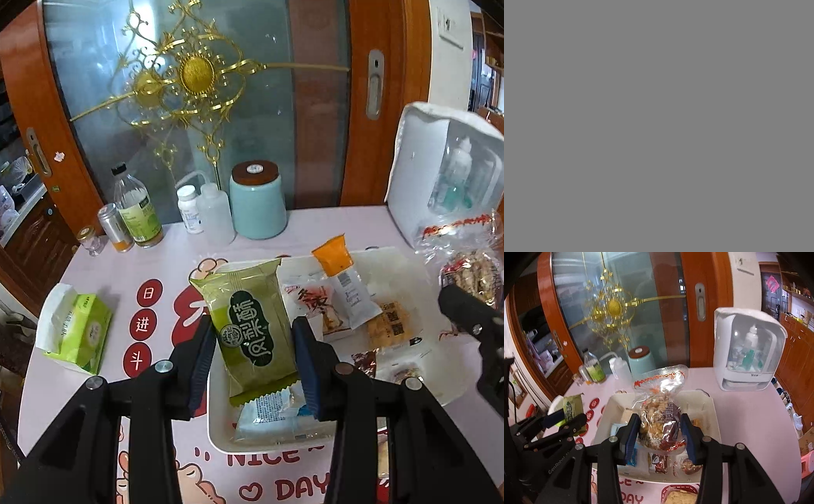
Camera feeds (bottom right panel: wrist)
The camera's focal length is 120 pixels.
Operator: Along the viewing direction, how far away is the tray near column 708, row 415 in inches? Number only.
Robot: 12.4
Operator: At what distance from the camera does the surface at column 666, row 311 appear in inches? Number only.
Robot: 16.3
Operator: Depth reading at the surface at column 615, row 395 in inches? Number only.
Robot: 14.4
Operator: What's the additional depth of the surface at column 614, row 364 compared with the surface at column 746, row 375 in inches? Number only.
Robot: 5.9
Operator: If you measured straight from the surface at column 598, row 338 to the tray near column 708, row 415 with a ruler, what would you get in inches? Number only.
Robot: 23.2
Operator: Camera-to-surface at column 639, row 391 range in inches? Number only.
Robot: 5.2
